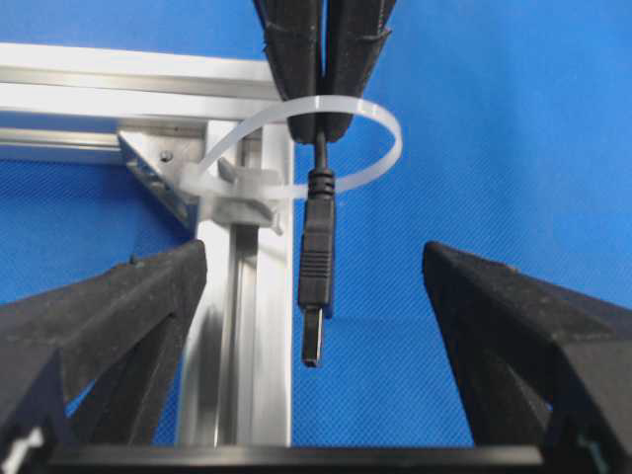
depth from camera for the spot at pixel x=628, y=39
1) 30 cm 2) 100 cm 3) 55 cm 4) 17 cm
1

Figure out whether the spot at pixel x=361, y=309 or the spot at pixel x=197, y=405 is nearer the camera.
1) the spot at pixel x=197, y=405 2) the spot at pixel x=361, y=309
1

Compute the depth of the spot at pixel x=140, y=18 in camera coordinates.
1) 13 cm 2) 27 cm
2

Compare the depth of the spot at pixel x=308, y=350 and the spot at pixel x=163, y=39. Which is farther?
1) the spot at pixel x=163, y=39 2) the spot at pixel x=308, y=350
1

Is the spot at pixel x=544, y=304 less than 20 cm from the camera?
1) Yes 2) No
1

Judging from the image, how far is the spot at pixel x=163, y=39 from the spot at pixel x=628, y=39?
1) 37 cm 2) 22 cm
2

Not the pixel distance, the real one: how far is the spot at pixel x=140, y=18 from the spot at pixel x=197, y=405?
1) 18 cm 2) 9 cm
1

